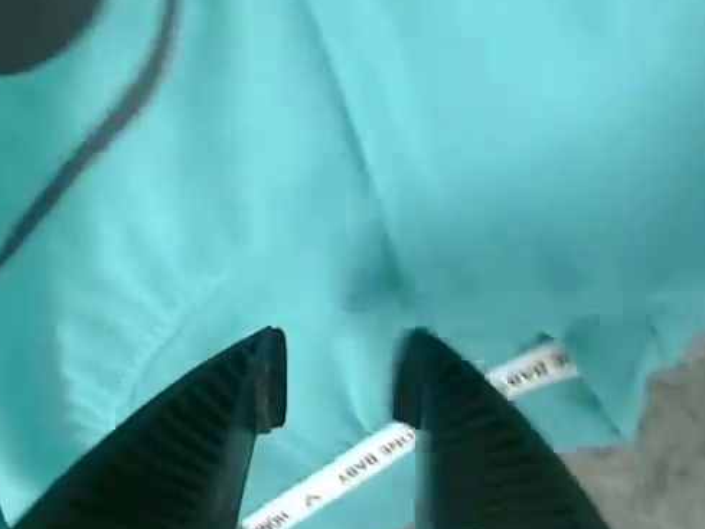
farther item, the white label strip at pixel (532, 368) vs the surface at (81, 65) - the white label strip at pixel (532, 368)
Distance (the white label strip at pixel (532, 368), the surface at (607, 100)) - 64 mm
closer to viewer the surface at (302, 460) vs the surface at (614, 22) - the surface at (614, 22)
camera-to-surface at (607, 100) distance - 127 mm
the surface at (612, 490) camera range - 177 mm
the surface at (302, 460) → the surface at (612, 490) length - 83 mm
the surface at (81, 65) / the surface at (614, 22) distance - 105 mm
